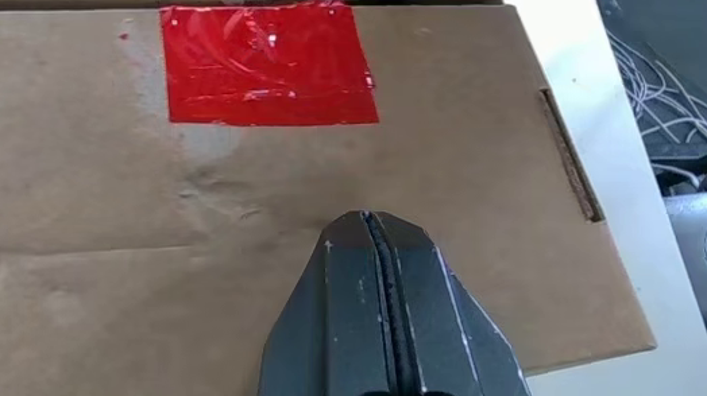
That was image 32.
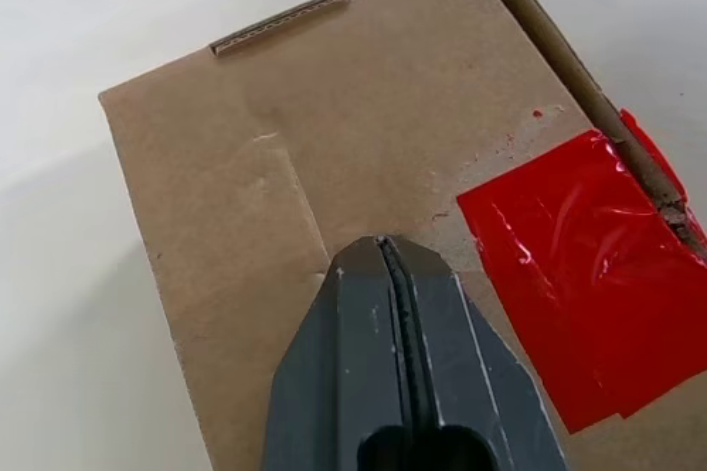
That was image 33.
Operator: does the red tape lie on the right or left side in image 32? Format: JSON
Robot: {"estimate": "left"}
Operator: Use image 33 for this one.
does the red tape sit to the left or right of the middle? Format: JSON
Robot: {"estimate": "right"}
